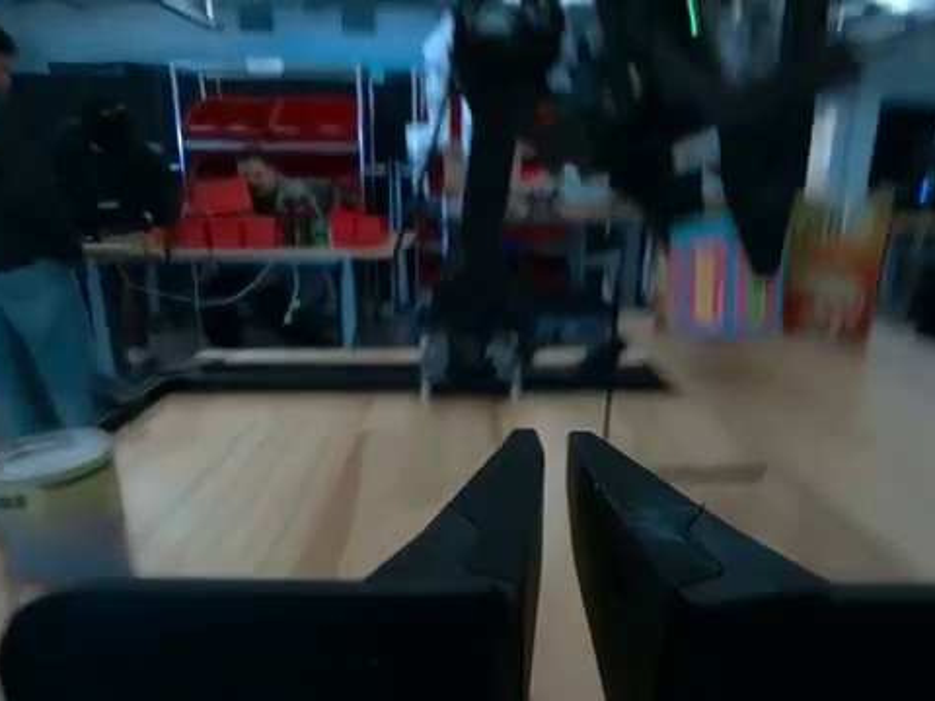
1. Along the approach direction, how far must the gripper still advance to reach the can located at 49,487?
8.0 in
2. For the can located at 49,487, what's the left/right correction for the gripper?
Left: 10.5 in
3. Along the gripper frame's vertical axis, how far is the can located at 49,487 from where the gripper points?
Down: 5.2 in
